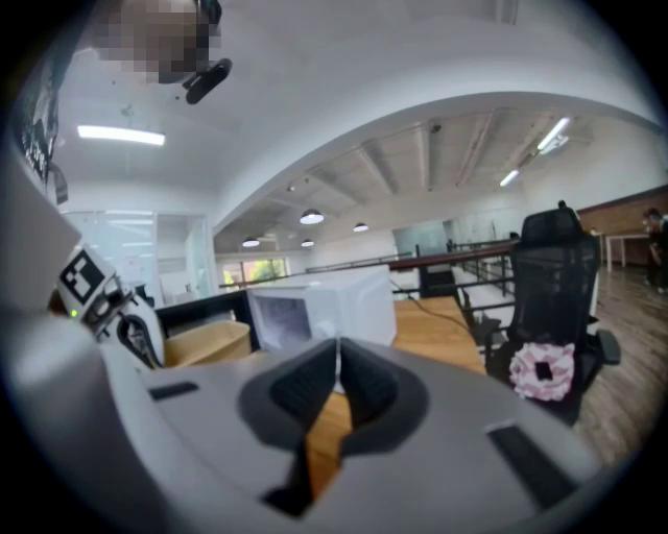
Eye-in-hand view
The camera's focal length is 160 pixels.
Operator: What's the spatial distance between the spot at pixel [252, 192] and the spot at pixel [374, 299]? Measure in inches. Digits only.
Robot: 86
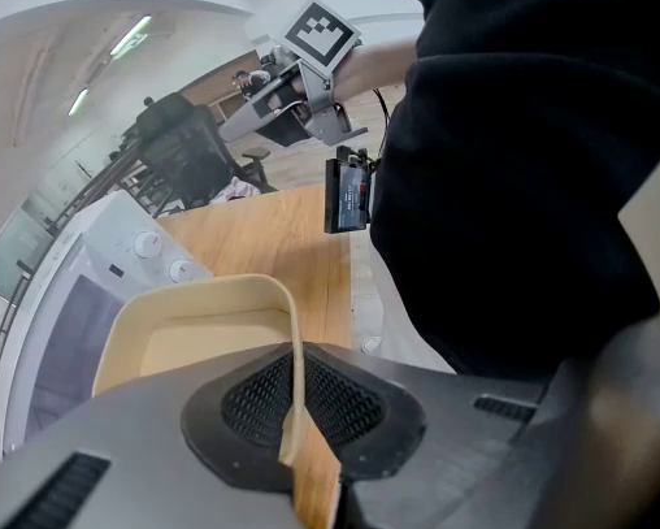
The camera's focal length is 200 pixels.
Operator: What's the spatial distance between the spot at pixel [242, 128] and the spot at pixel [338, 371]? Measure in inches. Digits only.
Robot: 10
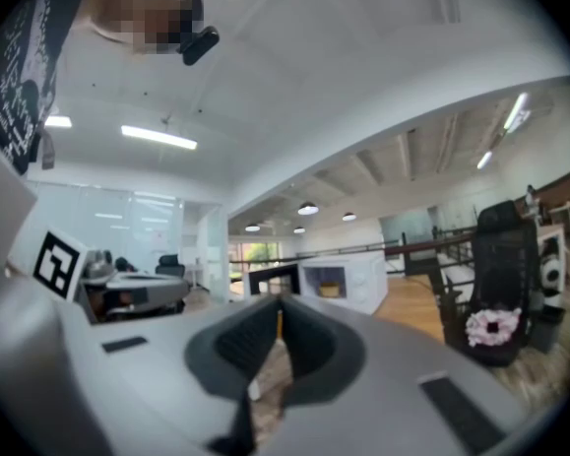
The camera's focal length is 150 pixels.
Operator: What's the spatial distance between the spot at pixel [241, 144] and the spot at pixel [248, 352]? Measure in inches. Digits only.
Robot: 147
